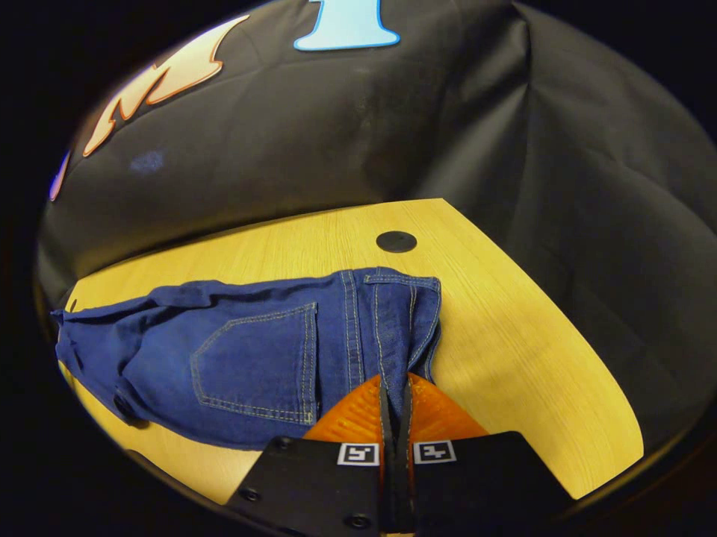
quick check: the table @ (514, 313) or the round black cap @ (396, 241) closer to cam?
The table.
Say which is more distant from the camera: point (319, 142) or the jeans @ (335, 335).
Point (319, 142).
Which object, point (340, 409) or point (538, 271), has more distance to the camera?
Point (538, 271).
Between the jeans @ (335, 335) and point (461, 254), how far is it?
About 21.2 cm.
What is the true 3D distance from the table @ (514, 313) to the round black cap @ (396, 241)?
About 19.6 cm.
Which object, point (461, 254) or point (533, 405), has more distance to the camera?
Point (461, 254).
